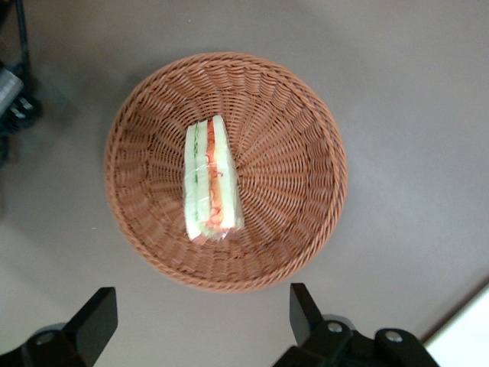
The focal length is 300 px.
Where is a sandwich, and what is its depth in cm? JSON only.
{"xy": [210, 183], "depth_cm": 31.4}
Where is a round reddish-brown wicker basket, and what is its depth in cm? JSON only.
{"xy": [298, 153], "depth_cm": 38.8}
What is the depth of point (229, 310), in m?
0.458
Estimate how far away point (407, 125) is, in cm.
38.5
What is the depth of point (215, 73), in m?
0.345
